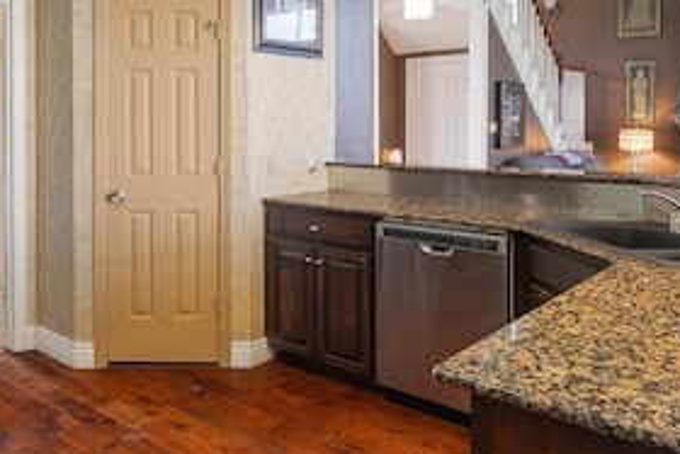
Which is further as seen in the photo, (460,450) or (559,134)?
(559,134)

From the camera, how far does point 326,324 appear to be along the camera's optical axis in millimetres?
3410

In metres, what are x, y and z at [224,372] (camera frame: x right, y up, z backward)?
(-0.63, -0.75, -3.46)

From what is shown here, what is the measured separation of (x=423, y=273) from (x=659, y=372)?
189cm

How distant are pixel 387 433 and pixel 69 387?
1.50m

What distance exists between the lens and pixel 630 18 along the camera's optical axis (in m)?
8.72

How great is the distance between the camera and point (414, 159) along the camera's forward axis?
7.80 meters

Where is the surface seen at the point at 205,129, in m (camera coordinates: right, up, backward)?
(-0.72, 0.52, -3.31)

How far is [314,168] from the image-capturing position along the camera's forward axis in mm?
3883

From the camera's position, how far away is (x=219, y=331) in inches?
138

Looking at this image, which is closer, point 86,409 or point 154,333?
point 86,409

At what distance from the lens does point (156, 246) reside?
11.0 feet

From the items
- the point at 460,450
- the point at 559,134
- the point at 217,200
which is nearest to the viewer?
the point at 460,450

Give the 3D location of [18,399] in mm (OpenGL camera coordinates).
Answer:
(-1514, -808, -2924)

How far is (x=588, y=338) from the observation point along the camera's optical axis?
1.34m

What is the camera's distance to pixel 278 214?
11.5 feet

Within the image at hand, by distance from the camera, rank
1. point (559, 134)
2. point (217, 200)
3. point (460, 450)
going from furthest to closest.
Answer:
1. point (559, 134)
2. point (217, 200)
3. point (460, 450)

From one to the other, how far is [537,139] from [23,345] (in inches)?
220

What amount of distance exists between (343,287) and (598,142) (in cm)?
688

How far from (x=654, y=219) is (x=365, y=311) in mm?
1262

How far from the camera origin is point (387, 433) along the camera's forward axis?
117 inches

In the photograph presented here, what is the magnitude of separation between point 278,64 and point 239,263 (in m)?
1.12

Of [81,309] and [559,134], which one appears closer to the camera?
[81,309]
